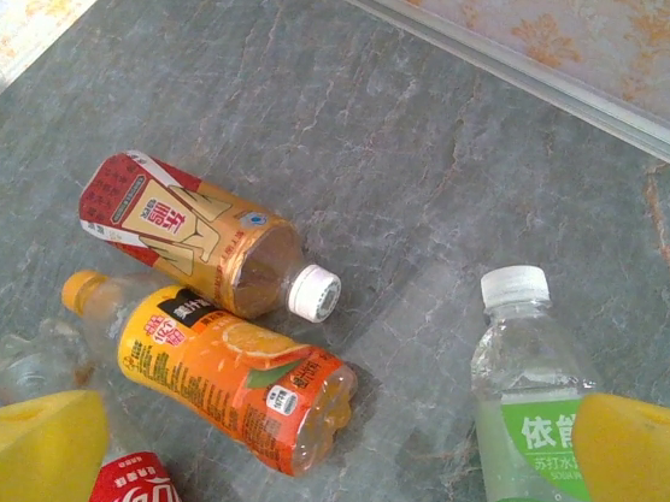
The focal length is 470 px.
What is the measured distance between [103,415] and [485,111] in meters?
0.30

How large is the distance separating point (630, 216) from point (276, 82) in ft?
0.90

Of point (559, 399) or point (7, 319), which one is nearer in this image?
point (559, 399)

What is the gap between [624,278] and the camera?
255 millimetres

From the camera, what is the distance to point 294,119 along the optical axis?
0.36 m

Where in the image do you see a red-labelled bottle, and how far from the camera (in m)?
(135, 500), 0.247 m

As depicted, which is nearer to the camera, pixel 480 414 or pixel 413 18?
pixel 480 414

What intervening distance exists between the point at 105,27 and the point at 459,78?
14.99 inches

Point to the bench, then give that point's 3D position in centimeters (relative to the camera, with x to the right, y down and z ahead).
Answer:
(454, 157), at (8.0, -6.3, 31.1)

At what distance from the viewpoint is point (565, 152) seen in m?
0.29

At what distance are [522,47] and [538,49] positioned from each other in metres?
0.01

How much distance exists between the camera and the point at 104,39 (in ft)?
1.57

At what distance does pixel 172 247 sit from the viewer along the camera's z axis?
0.28 meters

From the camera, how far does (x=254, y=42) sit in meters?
0.41

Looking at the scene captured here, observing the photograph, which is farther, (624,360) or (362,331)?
(362,331)

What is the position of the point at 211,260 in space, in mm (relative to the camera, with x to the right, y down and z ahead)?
(-69, 5, 265)

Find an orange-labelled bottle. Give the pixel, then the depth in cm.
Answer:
(231,379), 23.9 cm

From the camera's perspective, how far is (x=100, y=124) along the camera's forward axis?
43.3cm

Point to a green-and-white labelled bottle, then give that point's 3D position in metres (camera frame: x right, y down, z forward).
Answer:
[533, 433], at (0.081, 0.075, 0.194)

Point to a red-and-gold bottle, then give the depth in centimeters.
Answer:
(195, 235), 27.2 centimeters

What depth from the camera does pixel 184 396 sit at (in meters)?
0.25

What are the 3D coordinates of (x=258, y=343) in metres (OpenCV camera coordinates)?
(-0.040, 0.049, 0.250)
